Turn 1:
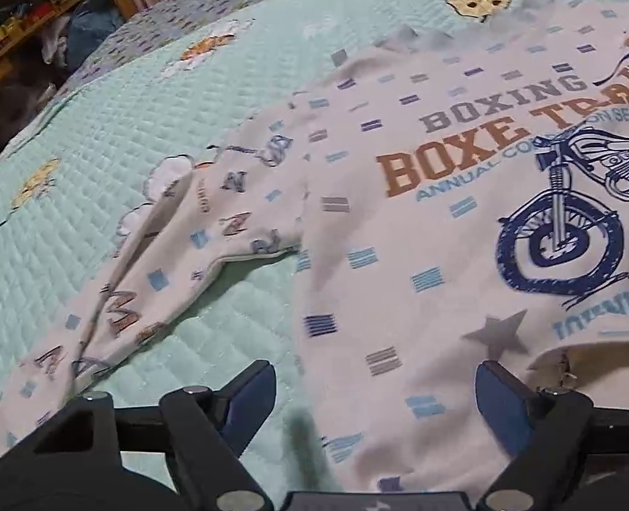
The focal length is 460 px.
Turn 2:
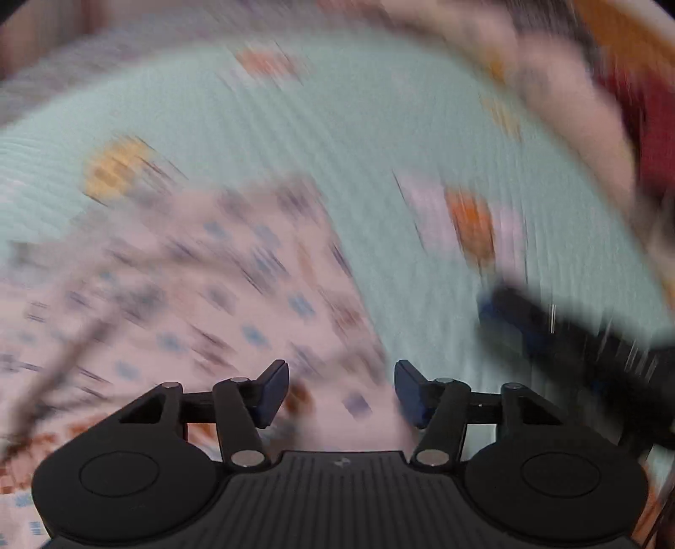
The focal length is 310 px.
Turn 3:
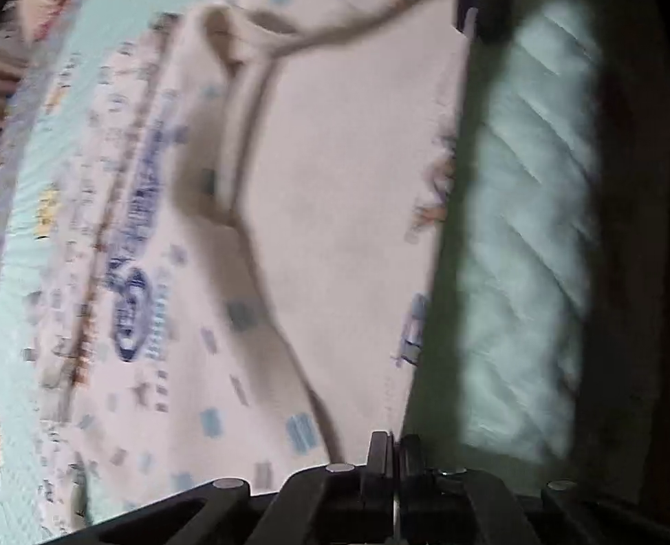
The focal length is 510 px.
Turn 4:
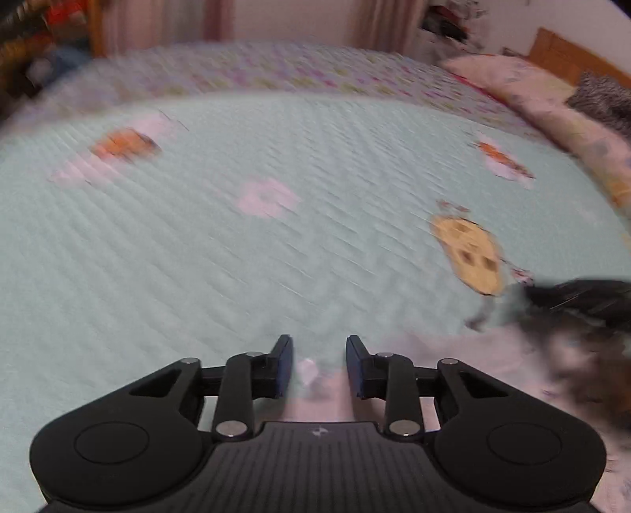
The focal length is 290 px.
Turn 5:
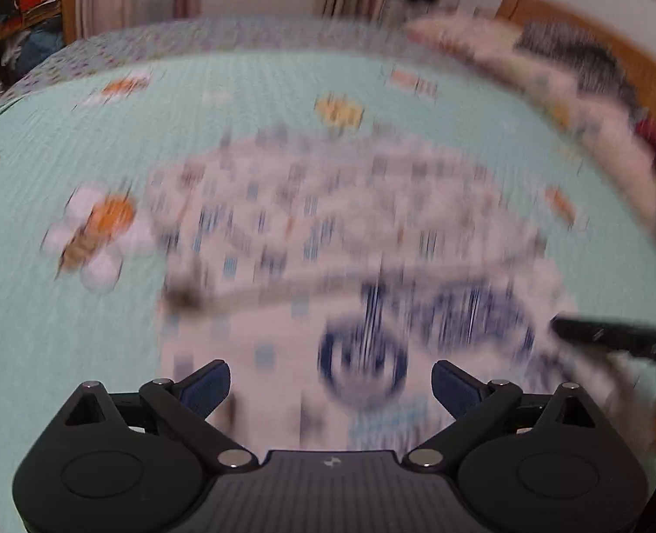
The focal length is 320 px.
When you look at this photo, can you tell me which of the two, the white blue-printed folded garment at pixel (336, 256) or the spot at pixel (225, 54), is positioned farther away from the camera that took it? spot at pixel (225, 54)
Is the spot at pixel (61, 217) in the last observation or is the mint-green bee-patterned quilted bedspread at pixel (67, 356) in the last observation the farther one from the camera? spot at pixel (61, 217) in the last observation
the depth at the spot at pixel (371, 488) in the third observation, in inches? 4.3
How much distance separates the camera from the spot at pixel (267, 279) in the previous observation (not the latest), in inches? 7.3
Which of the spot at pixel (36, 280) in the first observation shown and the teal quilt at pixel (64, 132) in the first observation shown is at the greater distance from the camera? teal quilt at pixel (64, 132) in the first observation shown
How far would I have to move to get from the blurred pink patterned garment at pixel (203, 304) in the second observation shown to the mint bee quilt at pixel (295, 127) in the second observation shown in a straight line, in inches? 9.1
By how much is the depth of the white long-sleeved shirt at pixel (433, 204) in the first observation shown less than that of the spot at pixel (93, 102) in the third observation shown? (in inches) 10.6
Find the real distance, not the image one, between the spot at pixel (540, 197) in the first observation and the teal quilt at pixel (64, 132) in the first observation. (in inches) 27.6
